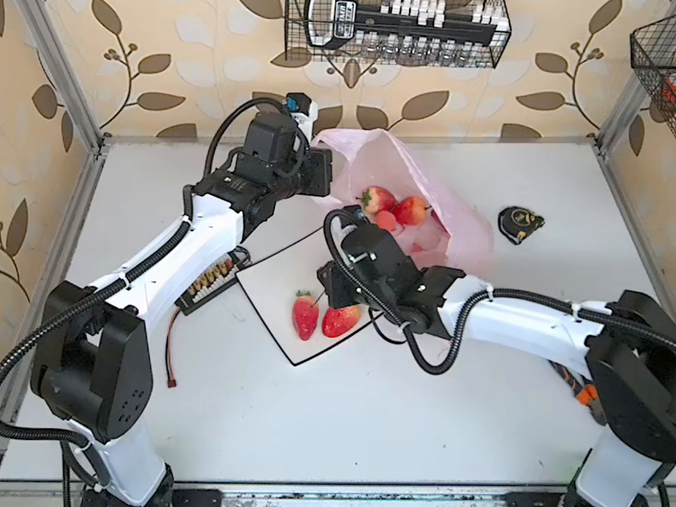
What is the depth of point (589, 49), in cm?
108.0
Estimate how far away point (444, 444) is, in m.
0.82
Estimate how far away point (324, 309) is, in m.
0.94
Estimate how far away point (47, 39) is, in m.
1.04
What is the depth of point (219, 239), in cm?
58.5
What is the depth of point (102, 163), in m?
1.21
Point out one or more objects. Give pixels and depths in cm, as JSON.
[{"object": "black socket set tool", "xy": [334, 13], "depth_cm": 85.6}, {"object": "black tape measure", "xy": [516, 222], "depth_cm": 104.5}]
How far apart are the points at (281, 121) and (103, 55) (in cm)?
62.1
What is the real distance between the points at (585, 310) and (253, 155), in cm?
39.9
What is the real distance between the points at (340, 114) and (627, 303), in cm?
80.2
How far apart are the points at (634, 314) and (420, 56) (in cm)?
54.9
